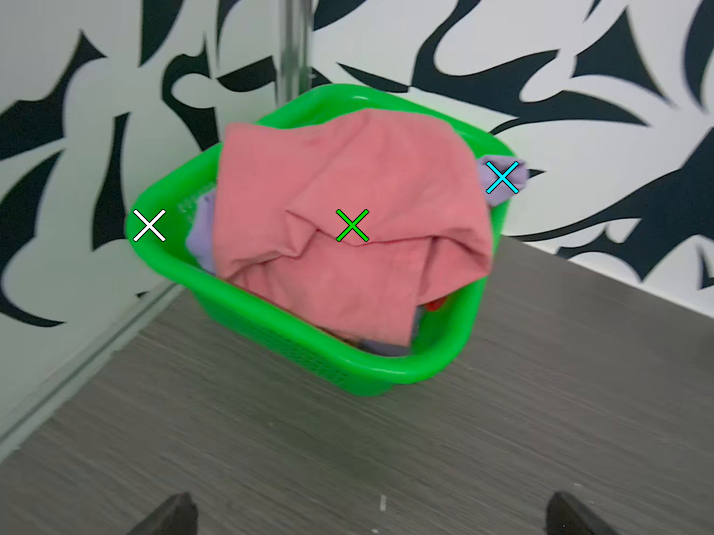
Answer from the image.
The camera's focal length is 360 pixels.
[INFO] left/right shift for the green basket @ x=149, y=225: 0.155 metres left
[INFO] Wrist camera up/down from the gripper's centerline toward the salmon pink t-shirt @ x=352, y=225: up
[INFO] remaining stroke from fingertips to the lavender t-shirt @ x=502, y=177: 0.322 metres
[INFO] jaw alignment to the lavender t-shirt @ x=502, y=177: 0.145 metres right, then 0.037 metres up
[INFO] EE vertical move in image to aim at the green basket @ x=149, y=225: up
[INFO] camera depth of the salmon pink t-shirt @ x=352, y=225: 0.263 metres
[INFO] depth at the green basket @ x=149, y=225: 0.268 metres
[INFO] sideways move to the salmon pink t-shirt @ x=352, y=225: 0.005 metres left
